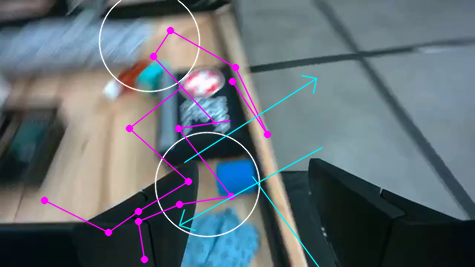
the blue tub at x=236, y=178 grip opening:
54 mm
